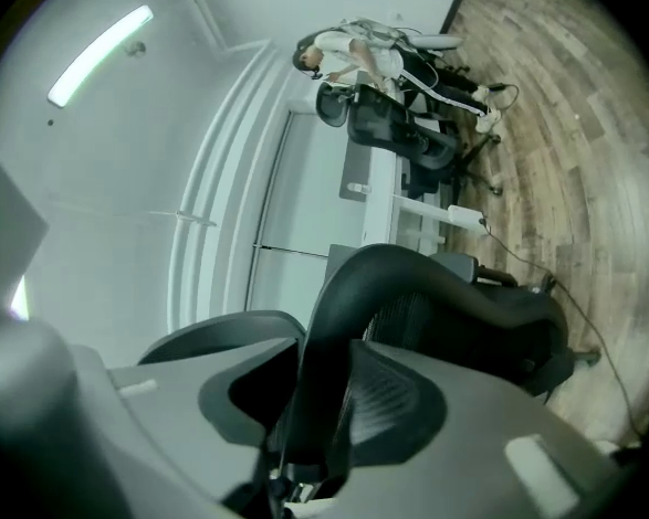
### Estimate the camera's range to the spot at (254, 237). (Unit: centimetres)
160.9 centimetres

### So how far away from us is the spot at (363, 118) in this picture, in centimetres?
71.9 centimetres

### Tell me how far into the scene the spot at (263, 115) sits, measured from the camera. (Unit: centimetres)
142.1 centimetres

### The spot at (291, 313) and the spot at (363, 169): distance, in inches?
59.0 inches

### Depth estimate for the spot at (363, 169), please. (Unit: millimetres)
1331 millimetres

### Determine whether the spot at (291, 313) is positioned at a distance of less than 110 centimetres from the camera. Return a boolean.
false

